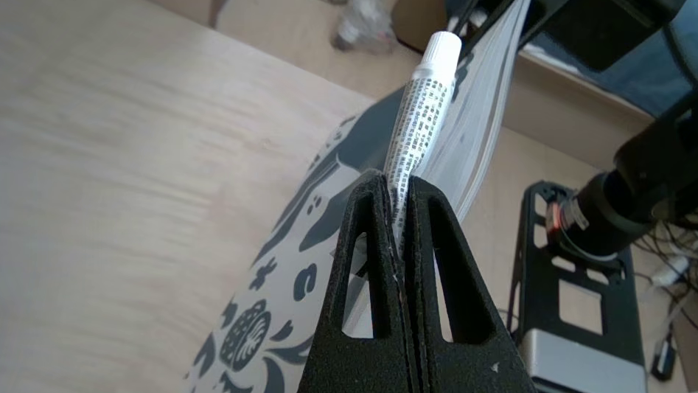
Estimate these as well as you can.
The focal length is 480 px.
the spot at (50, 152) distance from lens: 27.4 cm.
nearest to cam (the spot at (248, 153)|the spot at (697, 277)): The spot at (248, 153).
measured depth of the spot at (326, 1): 154.9 cm.
